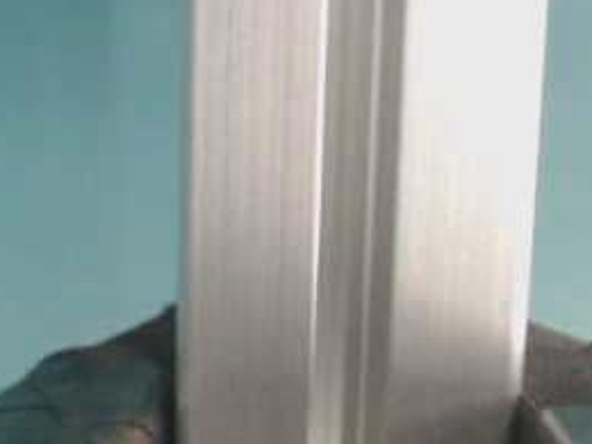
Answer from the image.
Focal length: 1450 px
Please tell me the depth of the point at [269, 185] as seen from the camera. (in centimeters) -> Roughly 11.7 centimeters.
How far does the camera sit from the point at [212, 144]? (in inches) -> 4.6 inches, roughly.
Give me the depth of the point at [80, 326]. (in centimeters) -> The camera is 35.7 centimeters from the point at [80, 326].
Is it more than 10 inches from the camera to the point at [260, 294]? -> no
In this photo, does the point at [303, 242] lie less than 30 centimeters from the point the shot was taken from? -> yes
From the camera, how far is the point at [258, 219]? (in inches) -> About 4.6 inches from the camera.
